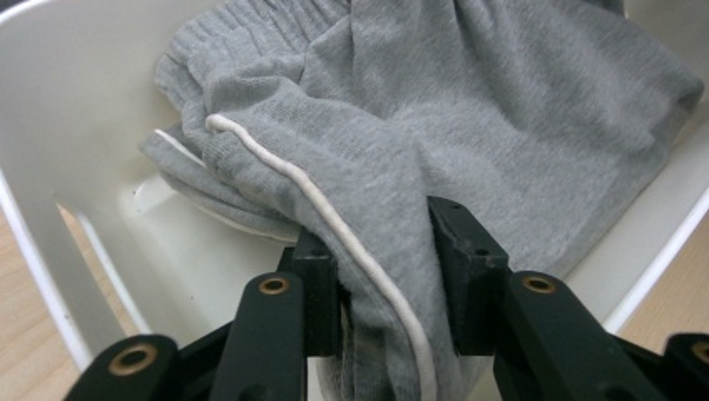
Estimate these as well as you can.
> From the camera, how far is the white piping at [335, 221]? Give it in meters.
around 0.082 m
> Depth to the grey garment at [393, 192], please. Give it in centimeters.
around 9.2 cm
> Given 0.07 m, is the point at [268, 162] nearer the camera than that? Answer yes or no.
no
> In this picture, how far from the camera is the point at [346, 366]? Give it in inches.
around 3.1 in
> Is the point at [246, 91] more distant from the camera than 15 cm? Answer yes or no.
no
